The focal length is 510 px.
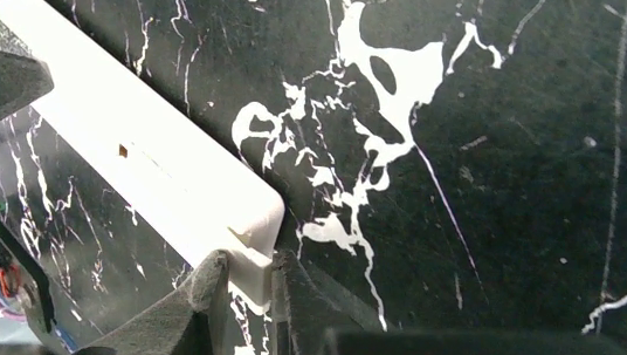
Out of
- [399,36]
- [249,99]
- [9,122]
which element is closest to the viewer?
[399,36]

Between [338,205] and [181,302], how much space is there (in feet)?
0.19

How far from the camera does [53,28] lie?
18.5cm

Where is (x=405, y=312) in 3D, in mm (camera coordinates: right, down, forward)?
(25, 37, 138)

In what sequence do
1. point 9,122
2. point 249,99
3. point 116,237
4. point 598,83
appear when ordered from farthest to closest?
point 9,122
point 116,237
point 249,99
point 598,83

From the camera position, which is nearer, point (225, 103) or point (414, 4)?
point (414, 4)

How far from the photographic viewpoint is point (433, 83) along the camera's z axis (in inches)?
4.36

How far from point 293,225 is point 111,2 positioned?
0.10m

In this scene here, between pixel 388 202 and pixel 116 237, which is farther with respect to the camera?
pixel 116 237

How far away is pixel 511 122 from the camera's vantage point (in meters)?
0.10

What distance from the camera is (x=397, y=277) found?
13.6 centimetres

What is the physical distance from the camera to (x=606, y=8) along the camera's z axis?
87 millimetres

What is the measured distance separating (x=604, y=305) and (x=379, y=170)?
0.181ft

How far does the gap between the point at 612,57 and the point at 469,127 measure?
0.03 metres

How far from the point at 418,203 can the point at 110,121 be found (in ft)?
0.33

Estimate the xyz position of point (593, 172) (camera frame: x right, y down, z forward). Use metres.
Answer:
(0.051, -0.001, 0.097)

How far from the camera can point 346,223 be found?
0.463ft

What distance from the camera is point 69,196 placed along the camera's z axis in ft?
0.87

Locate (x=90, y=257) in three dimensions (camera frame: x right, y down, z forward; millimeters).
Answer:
(-127, 45, 277)

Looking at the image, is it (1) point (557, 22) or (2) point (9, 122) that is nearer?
(1) point (557, 22)

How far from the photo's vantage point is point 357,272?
5.71 inches

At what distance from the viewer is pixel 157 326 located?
84 millimetres

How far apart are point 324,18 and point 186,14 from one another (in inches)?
2.07
